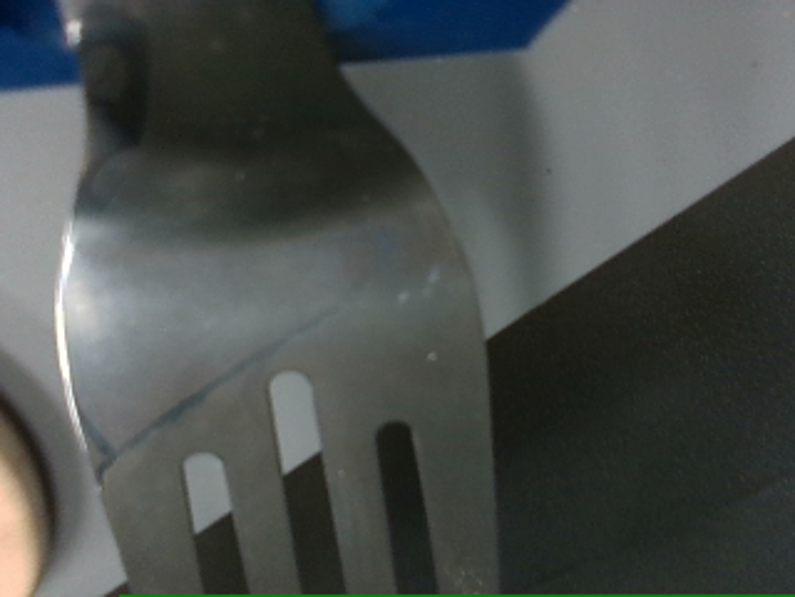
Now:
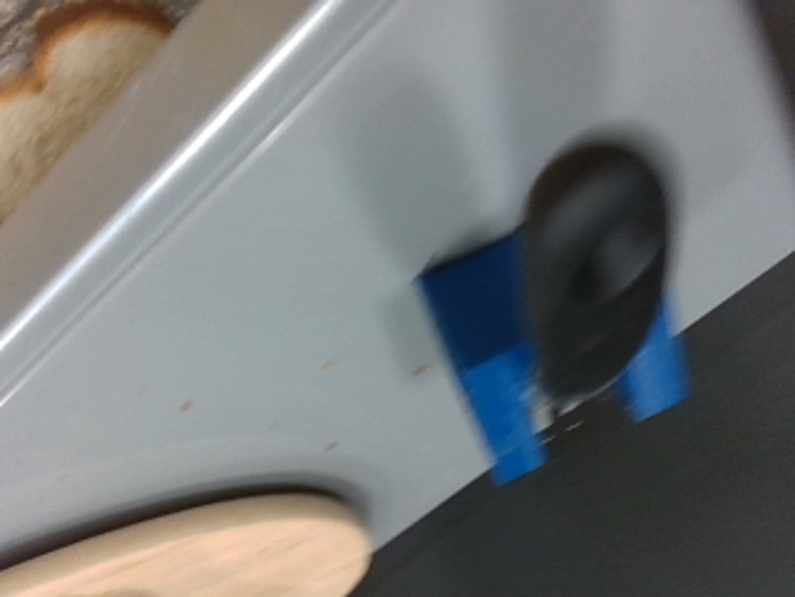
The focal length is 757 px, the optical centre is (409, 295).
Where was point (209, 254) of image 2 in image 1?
out of view
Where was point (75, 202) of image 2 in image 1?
out of view
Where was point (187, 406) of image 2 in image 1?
out of view
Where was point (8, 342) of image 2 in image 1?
out of view
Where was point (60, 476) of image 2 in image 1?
out of view
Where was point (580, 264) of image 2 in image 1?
out of view
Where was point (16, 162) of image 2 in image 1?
out of view
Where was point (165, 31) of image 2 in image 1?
out of view
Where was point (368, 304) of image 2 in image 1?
out of view
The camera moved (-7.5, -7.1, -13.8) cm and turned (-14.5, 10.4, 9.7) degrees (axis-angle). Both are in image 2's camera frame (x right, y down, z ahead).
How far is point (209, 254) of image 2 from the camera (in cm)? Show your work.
Match in image 1: out of view, so can't triangulate
Depth ≈ 16.7 cm
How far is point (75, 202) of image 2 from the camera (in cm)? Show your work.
Match in image 1: out of view, so can't triangulate
Depth ≈ 16.0 cm
